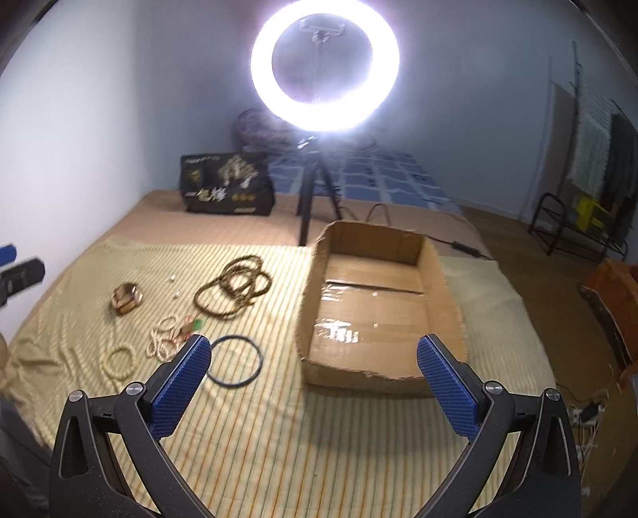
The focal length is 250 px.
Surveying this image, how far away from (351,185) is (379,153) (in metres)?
0.688

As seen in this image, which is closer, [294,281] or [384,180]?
[294,281]

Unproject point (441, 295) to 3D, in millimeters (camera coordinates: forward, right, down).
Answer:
(291, 168, 40)

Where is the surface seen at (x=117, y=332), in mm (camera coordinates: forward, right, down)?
(262, -286, 98)

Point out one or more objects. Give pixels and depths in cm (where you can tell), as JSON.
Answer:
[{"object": "cardboard box", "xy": [448, 314], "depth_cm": 26.0}, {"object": "black ring bangle", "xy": [235, 360]}]

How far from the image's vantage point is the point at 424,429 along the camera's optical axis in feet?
0.627

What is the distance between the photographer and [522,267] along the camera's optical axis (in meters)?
1.018

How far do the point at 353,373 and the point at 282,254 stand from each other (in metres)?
0.276

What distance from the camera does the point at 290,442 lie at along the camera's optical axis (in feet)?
0.613

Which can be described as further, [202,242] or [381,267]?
[202,242]

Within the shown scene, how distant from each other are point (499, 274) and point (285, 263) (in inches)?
16.67

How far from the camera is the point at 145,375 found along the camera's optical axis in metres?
0.223

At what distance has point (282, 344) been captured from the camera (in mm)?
280

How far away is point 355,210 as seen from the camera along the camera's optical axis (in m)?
0.585

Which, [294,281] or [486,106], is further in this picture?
[486,106]

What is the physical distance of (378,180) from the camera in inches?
33.93

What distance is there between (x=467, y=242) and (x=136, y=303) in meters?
0.680

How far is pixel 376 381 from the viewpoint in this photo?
0.189m
